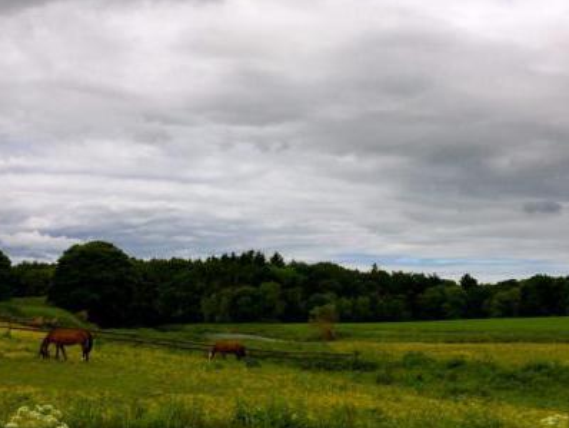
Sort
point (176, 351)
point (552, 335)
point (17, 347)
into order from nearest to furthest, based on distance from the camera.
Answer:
point (17, 347) → point (176, 351) → point (552, 335)

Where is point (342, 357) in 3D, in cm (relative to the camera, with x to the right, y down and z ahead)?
(383, 950, 4033)

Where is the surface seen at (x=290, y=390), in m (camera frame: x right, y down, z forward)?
(0.28, 7.44, 25.66)

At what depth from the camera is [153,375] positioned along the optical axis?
28.2 meters

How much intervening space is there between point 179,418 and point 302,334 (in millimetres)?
64425

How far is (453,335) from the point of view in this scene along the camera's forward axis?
6974 centimetres

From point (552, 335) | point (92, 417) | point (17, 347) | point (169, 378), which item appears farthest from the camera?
point (552, 335)

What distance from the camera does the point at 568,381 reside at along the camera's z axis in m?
29.4

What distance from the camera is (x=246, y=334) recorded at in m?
78.3

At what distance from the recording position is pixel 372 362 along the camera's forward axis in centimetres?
3849

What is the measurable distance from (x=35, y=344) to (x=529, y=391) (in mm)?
28178

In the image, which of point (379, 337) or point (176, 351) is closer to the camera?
point (176, 351)

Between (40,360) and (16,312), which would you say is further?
(16,312)

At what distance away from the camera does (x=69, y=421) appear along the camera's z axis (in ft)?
40.9

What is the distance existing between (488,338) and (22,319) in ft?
154

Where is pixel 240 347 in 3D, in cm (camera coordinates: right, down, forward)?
(-277, 858, 3938)

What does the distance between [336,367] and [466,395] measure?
11.5 m

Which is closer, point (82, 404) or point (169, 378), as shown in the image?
point (82, 404)

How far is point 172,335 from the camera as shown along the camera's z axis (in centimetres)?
6201

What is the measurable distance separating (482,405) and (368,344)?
40379 millimetres

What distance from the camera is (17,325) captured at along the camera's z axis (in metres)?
49.5

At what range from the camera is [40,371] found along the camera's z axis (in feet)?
89.5

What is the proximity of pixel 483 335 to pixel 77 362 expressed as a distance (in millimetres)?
48918
